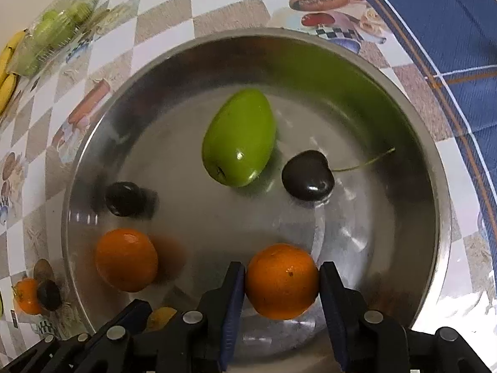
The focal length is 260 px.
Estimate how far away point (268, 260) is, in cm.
11.6
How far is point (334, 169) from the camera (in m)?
0.145
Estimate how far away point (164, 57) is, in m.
0.140
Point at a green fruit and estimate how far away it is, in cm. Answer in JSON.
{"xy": [241, 138], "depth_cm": 12.1}
